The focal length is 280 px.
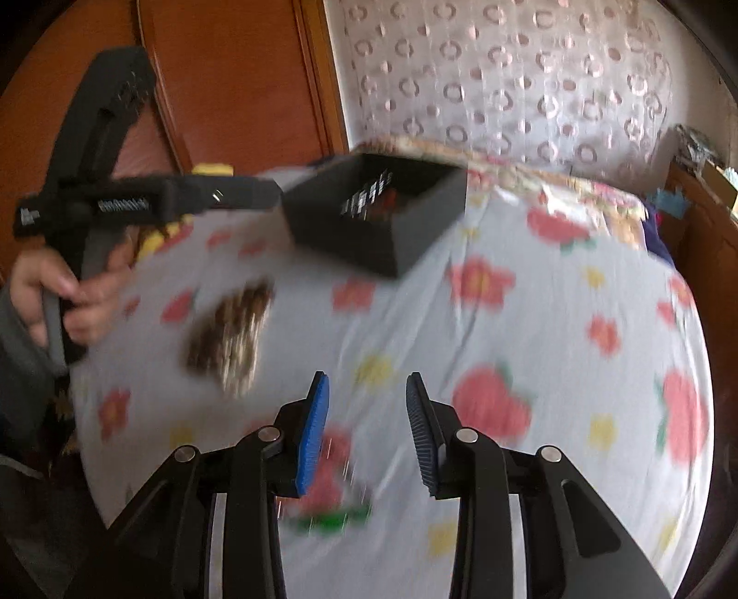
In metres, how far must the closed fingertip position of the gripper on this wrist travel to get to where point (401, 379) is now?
0.039

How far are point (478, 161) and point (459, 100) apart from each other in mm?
862

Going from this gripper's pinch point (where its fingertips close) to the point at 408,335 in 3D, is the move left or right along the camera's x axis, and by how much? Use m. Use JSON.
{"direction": "right", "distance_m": 0.026}

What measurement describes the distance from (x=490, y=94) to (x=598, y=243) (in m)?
1.802

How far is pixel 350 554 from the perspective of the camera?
99 mm

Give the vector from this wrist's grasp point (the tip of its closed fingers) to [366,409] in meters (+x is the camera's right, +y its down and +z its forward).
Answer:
(-0.002, 0.020, 0.024)

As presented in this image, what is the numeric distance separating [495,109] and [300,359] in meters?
2.001

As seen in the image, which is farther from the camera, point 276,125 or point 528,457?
point 276,125

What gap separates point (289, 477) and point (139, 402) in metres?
0.200

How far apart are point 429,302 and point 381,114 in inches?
86.03

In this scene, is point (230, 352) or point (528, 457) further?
point (230, 352)

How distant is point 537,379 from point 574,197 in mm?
1058

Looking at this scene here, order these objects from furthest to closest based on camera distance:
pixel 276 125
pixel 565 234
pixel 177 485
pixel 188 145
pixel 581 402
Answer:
1. pixel 276 125
2. pixel 188 145
3. pixel 565 234
4. pixel 581 402
5. pixel 177 485

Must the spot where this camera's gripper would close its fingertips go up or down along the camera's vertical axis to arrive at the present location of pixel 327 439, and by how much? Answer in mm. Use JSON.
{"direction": "down", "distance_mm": 34}

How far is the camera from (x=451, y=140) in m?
1.707

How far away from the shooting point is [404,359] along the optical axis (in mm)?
173

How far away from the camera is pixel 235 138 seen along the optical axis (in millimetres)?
798

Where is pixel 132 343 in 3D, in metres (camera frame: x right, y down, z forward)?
(-0.241, 0.034, 0.215)

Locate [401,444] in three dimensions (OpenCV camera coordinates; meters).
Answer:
(0.018, 0.071, 0.137)

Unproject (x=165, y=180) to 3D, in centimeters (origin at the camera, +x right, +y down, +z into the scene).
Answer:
(-8.7, -5.6, 9.0)

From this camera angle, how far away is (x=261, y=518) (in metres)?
0.046

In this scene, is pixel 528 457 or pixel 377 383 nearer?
pixel 528 457

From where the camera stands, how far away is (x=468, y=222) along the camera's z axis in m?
0.263

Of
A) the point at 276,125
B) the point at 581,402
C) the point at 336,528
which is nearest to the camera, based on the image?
the point at 336,528

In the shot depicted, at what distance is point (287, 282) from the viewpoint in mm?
237

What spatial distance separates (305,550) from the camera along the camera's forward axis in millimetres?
102

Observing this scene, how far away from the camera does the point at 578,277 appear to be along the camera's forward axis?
0.642ft
